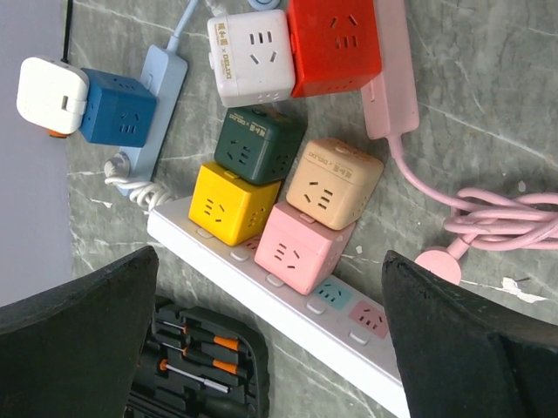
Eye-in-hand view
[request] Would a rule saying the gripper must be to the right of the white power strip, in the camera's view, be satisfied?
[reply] no
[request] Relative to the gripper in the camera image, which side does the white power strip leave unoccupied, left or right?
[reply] left
